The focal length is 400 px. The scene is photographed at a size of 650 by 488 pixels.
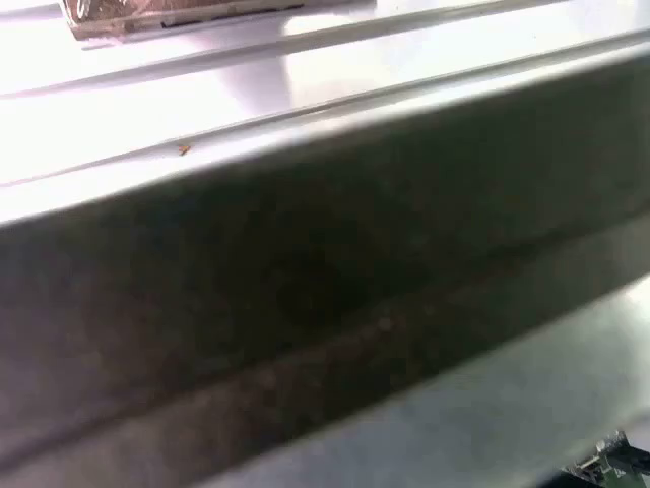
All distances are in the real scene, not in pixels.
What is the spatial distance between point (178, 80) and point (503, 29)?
0.19 m

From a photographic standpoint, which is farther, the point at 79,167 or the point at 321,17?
the point at 321,17

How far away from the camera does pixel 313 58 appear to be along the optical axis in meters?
0.21

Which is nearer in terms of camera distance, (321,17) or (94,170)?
(94,170)

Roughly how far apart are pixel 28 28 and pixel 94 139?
5.9cm

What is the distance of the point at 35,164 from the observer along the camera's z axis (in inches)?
6.93

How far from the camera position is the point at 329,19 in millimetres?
217

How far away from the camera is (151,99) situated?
0.19 m

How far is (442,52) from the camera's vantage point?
22.9cm

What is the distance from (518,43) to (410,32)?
0.227ft

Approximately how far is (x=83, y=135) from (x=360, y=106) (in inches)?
5.34

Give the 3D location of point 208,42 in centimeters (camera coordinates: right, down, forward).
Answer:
(-5.7, -10.3, 20.1)

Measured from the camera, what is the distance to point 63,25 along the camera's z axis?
186mm

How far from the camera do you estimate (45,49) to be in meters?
0.18

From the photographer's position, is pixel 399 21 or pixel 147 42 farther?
pixel 399 21

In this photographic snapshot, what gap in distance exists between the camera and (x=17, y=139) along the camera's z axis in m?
0.18

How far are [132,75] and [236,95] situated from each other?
4.9cm

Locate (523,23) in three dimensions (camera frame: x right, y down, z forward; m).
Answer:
(0.123, -0.137, 0.244)

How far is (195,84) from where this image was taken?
0.20 metres

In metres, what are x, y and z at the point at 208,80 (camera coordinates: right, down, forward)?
(-0.056, -0.083, 0.199)
